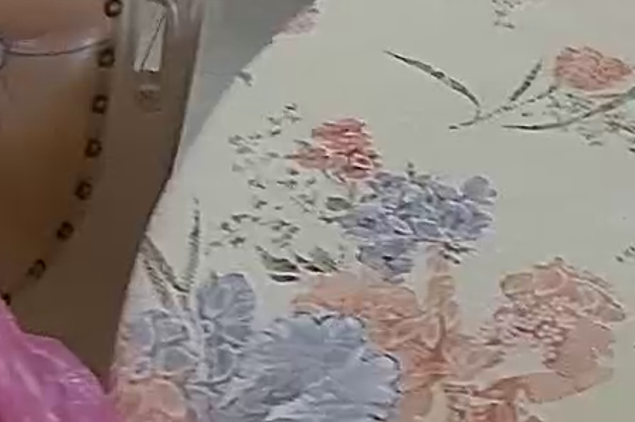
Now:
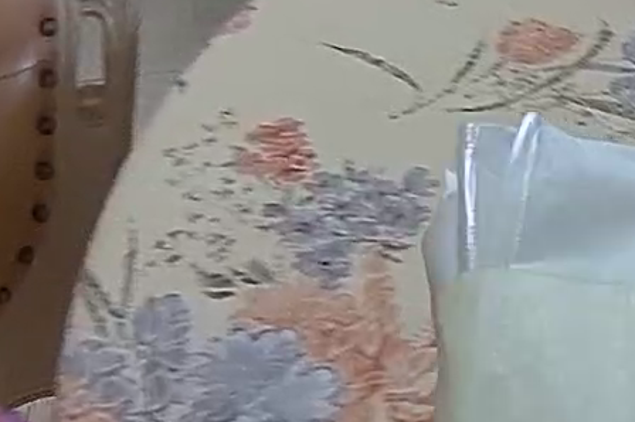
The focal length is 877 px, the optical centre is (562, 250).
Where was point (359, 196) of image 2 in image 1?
[420, 198]
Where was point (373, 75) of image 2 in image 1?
[433, 86]
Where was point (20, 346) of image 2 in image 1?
[49, 320]
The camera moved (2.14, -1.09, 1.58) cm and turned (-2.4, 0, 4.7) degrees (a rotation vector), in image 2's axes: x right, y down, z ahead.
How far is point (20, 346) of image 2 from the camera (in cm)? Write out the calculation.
Same point in image 1: (49, 320)
Lens distortion: too large to triangulate
Depth by eye ≈ 50.1 cm
